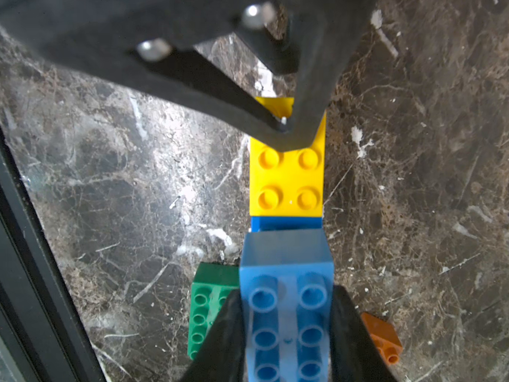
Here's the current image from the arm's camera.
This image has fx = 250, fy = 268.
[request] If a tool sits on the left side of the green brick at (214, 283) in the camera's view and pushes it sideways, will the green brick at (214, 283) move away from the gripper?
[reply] no
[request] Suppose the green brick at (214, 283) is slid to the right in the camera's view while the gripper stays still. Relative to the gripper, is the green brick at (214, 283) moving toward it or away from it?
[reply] toward it
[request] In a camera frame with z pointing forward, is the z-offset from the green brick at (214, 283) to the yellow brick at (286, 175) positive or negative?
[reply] negative
